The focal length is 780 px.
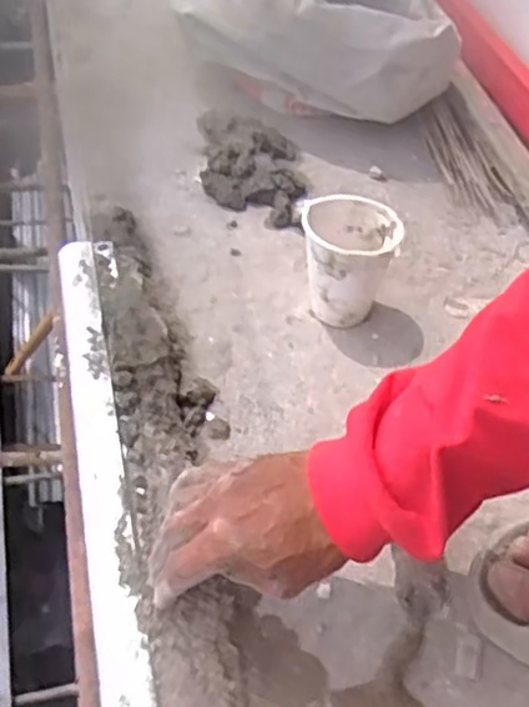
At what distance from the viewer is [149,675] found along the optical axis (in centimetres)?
44.5

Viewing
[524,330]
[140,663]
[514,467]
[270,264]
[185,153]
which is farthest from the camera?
[185,153]

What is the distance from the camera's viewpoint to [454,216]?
0.762 m

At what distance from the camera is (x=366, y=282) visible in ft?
1.981

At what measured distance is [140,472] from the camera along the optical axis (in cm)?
53.3

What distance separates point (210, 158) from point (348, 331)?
26.0cm

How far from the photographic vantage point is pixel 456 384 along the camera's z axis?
36.2 centimetres

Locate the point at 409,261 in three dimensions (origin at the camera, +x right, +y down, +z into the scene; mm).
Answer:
(132, -84, 706)

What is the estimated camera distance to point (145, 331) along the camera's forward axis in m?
0.613

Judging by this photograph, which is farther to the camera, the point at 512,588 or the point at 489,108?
the point at 489,108

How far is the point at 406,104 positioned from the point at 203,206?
0.762 ft

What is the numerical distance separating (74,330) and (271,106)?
0.394m

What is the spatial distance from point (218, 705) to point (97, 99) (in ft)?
2.218

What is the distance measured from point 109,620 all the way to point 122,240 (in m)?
0.336

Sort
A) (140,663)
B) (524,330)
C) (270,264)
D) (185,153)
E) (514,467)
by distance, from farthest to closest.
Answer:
(185,153)
(270,264)
(140,663)
(514,467)
(524,330)

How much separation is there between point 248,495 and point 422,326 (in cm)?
30.0

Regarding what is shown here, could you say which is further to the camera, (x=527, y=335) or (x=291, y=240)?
(x=291, y=240)

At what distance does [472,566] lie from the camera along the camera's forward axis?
505mm

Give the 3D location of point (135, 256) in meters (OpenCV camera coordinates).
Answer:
(-0.111, -0.083, 0.670)

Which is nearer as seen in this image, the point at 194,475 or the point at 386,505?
the point at 386,505

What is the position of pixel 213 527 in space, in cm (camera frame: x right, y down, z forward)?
(-2.6, 8.8, 40.3)

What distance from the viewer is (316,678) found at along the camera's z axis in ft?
1.531

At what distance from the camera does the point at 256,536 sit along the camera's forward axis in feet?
1.308
